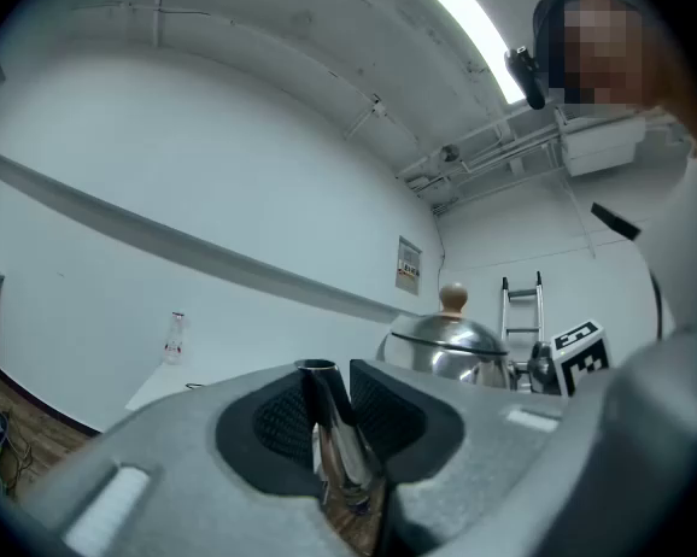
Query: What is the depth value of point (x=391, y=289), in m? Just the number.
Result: 1.64
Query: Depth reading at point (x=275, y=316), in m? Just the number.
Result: 1.14
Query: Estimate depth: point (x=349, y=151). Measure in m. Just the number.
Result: 1.59
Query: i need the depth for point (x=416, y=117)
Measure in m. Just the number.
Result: 1.41
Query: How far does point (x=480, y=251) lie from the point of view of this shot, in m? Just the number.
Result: 1.99
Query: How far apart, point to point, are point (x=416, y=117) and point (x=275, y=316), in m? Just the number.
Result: 2.22
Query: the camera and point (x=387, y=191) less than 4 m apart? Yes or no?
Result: Yes.
